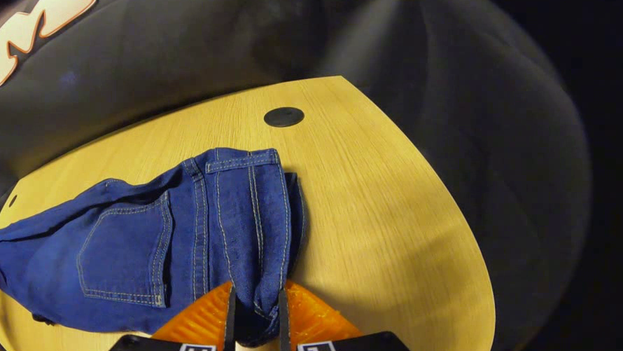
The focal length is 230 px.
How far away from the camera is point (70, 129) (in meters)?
0.255

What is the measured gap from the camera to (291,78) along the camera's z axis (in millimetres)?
384

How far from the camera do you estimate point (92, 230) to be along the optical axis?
129 millimetres

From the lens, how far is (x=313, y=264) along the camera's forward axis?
0.155 meters

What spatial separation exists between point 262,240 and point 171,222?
0.080 metres

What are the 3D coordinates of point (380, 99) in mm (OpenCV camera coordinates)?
(155, -183, 444)

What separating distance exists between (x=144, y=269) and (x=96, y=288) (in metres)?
0.055

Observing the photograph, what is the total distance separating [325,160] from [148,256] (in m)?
0.194

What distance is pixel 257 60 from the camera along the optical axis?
1.079ft

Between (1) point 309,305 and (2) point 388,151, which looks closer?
(1) point 309,305

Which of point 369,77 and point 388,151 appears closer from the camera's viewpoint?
point 388,151

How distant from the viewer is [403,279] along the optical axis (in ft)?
0.471

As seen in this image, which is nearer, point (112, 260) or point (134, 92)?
point (112, 260)

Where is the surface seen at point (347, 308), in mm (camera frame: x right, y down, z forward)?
(31, 101, 129)

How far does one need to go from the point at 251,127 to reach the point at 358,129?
0.138m

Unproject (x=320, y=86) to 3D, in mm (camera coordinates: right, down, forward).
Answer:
(23, -177, 371)

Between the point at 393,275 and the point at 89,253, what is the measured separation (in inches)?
10.09

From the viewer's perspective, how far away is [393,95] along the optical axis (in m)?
0.438

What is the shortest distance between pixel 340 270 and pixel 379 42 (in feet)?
1.390

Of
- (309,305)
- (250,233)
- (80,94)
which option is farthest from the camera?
(80,94)

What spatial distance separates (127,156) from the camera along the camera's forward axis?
26.2 cm

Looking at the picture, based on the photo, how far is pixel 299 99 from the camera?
0.339 metres

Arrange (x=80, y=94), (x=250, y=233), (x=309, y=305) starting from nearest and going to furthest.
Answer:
(x=309, y=305), (x=250, y=233), (x=80, y=94)
